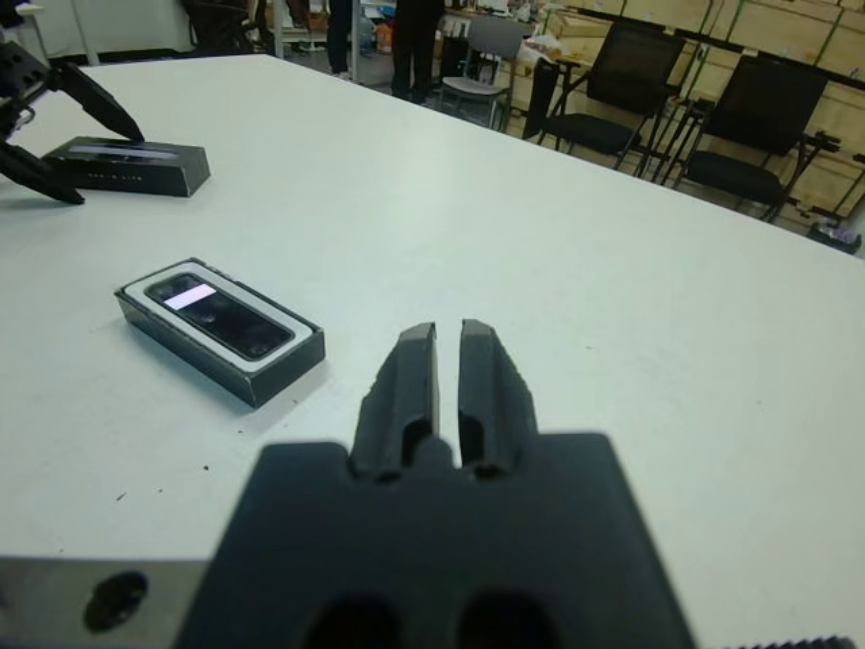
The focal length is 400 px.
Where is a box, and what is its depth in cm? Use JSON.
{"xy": [253, 379], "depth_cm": 18.5}
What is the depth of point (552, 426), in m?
0.22
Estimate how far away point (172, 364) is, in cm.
21.0
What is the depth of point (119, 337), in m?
0.22
